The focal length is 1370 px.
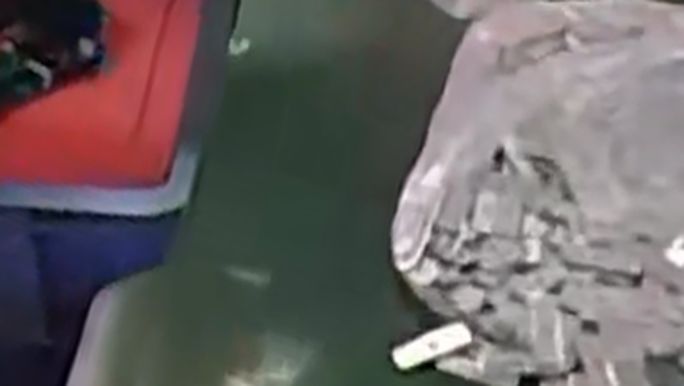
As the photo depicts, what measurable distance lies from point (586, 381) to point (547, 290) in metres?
0.035

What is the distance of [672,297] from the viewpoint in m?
0.457

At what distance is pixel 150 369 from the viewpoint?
434mm

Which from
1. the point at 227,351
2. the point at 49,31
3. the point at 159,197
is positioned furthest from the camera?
the point at 49,31

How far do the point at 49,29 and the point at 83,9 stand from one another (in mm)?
25

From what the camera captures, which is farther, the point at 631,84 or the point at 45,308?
the point at 45,308

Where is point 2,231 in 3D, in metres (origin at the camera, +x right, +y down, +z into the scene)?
(-0.177, 0.020, 0.708)

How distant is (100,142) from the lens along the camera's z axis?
0.807 m

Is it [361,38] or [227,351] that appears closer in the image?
[227,351]

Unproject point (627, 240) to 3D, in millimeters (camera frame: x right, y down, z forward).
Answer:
(95, 16, 471)

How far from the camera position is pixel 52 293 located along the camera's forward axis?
27.64 inches

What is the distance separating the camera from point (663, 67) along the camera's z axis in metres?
0.465

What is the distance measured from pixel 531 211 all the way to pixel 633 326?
0.054m

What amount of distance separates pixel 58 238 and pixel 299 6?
19.1 centimetres

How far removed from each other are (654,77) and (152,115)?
405mm

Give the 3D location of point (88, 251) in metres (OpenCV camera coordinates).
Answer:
(-0.130, 0.030, 0.701)

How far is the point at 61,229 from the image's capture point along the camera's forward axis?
27.78 inches

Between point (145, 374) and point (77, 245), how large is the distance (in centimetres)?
28.2

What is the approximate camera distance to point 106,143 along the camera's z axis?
2.643 feet

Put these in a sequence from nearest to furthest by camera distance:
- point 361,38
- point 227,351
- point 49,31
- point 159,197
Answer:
1. point 227,351
2. point 361,38
3. point 159,197
4. point 49,31

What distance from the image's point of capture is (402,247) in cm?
45.7

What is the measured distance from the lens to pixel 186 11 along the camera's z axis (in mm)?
834
